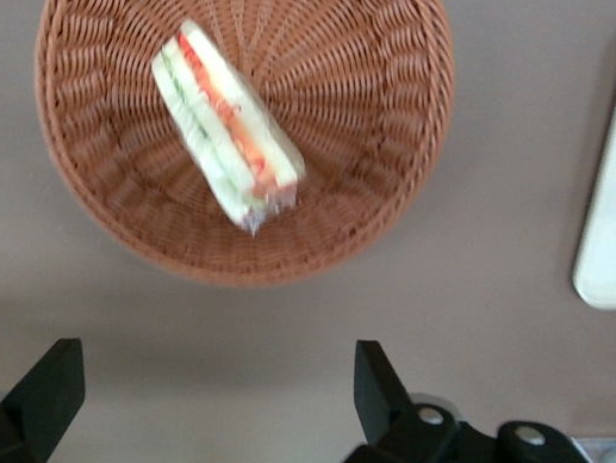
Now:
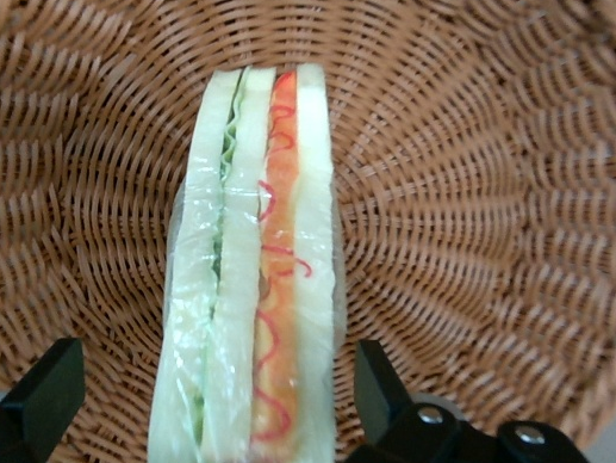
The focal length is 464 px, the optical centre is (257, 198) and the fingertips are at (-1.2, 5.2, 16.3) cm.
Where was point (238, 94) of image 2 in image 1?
[166, 62]
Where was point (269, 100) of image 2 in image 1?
[181, 53]
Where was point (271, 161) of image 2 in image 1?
[198, 78]
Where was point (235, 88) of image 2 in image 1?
[163, 60]
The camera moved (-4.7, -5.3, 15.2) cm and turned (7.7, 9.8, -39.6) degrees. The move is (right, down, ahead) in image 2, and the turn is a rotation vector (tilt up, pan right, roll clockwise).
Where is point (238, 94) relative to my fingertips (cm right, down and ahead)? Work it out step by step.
Match in image 1: (166, 62)
Lens distortion: small
Without the rotation = (166, 62) rotated by (-7.7, -9.8, 39.6) degrees = (180, 68)
Disparity in x = 180 - 238 = -58 px
Pixels from centre = 180 - 257 = -77 px
Depth = (focal length * move right - pixels from centre * move ahead) / disparity = (464 * (-4.7) - (-77) * 15.2) / (-58) = (-2180.8 - (-1170.4)) / (-58) = -1010.4 / (-58) = 17.4 cm
Right of the camera = (x - centre x) * depth / focal length = (238 - 257) * 17.4 / 464 = -0.7 cm
Down from the camera = (y - centre y) * depth / focal length = (94 - 198) * 17.4 / 464 = -3.9 cm
Offset = (right, down, depth) - fingertips = (-0.7, -3.9, 17.4) - (-1.2, 5.2, 16.3) = (0.5, -9.1, 1.1) cm
Would the fingertips close on that exact spot? no
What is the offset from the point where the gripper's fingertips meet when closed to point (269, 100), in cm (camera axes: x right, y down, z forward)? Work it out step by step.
Match in image 1: (181, 53)
Lens distortion: small
Without the rotation = (181, 53) rotated by (-7.7, -9.8, 39.6) degrees = (197, 71)
Disparity in x = 197 - 269 = -72 px
Pixels from centre = 197 - 257 = -60 px
Depth = (focal length * move right - pixels from centre * move ahead) / disparity = (464 * (-4.7) - (-60) * 15.2) / (-72) = (-2180.8 - (-912)) / (-72) = -1268.8 / (-72) = 17.6 cm
Right of the camera = (x - centre x) * depth / focal length = (269 - 257) * 17.6 / 464 = 0.5 cm
Down from the camera = (y - centre y) * depth / focal length = (100 - 198) * 17.6 / 464 = -3.7 cm
Offset = (right, down, depth) - fingertips = (0.5, -3.7, 17.6) - (-1.2, 5.2, 16.3) = (1.7, -8.9, 1.3) cm
Would the fingertips close on that exact spot? no
